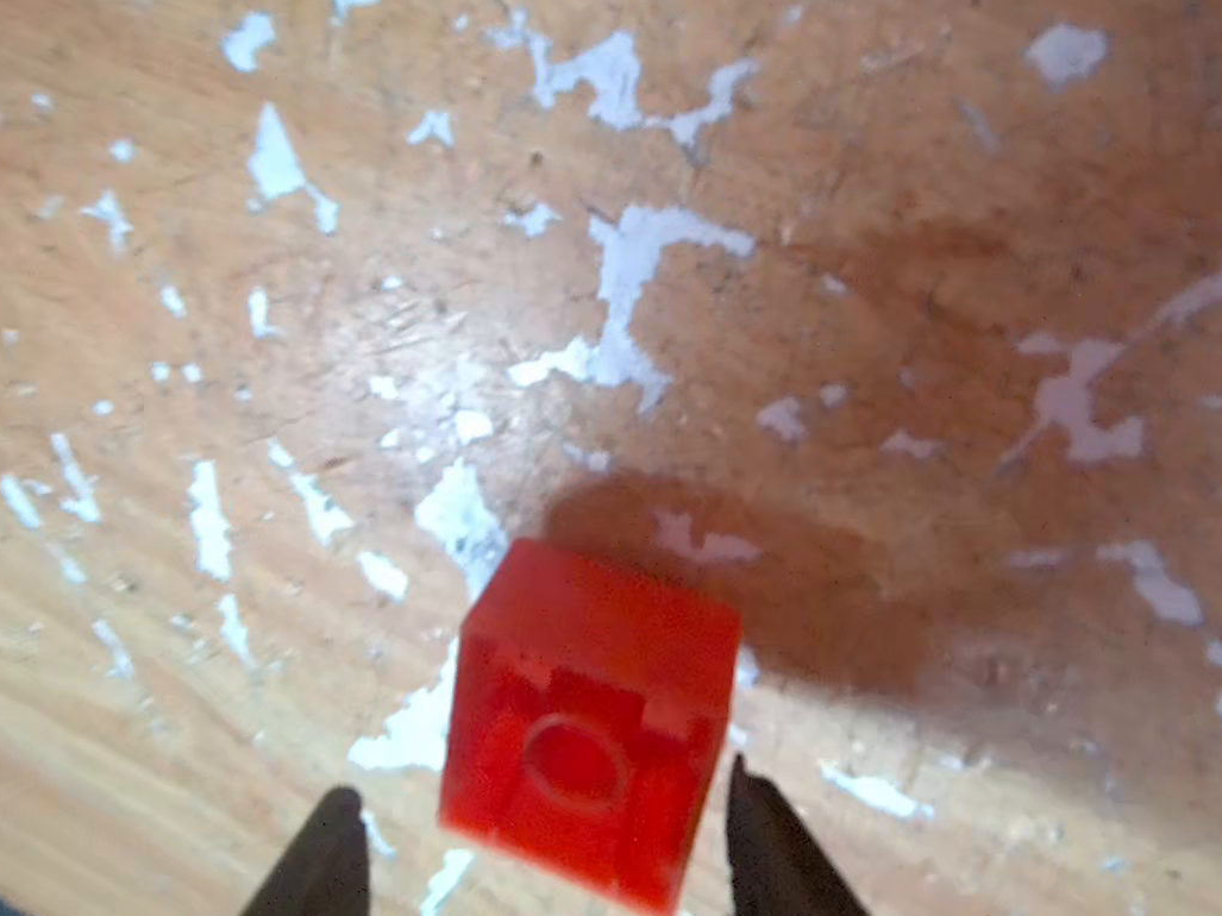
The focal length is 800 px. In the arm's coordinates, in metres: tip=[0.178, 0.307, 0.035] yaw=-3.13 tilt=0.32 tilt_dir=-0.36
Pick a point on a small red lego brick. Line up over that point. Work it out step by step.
Small red lego brick: pixel (600, 653)
Where the gripper would land: (560, 806)
Gap right in the picture ≈ 0.002 m
Gap up in the picture ≈ 0.017 m
Picture right, in the arm's axes = (cos(yaw), sin(yaw)) = (cos(-3.13), sin(-3.13)) = (-1.000, -0.012)
Picture up, in the arm's axes = (-sin(yaw), cos(yaw)) = (0.012, -1.000)
Move = gap right * picture right + gap up * picture up = 0.002 * (-1.000, -0.012) + 0.017 * (0.012, -1.000) = (-0.002, -0.017) m
Target = tip + move = (0.178, 0.307) + (-0.002, -0.017) = (0.176, 0.290) m
Distance to move = sqrt((-0.002)^2 + (-0.017)^2) = 0.017 m
Lined up to begin with (within 0.02 m)? 0.017 < 0.02, so yes
